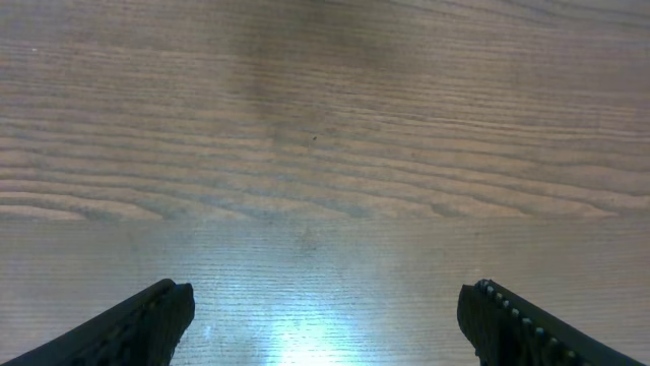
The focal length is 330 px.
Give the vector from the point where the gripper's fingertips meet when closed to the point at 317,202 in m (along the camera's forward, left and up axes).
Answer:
(0.202, 0.008, 0.016)

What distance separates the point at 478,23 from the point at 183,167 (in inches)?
11.99

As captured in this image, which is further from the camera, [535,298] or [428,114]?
[535,298]

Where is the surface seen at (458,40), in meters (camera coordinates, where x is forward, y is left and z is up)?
(0.313, -0.125, 0.136)

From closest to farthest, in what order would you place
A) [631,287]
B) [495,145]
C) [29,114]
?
[29,114] → [495,145] → [631,287]

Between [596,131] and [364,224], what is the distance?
0.263 metres

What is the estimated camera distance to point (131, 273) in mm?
276

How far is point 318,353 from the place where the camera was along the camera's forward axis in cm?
30.2

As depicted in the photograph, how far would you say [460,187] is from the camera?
0.317 m

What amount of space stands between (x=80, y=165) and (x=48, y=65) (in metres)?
0.083

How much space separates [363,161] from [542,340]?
243 millimetres

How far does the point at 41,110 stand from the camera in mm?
263

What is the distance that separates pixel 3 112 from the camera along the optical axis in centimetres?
25.9

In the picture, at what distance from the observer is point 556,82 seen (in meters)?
0.329

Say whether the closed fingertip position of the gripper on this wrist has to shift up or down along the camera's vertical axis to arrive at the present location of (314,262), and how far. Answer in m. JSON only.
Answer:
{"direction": "down", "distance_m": 0.038}

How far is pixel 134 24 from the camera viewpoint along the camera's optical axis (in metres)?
0.271

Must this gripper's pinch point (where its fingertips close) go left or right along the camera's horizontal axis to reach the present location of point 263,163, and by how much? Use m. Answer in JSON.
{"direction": "left", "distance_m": 0.055}

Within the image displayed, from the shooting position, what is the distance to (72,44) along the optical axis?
10.42 inches

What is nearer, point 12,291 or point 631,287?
point 12,291

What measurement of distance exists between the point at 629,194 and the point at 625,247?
5.6 centimetres

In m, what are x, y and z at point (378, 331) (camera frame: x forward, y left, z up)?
(0.309, -0.048, -0.140)

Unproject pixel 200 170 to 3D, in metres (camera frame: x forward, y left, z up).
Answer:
(0.282, 0.109, 0.011)

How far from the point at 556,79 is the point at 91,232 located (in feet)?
1.486

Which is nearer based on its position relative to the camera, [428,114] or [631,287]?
[428,114]

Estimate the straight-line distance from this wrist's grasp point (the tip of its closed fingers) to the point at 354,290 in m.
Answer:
0.221

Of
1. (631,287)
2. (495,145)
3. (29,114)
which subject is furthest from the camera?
(631,287)

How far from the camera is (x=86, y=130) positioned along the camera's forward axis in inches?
10.55
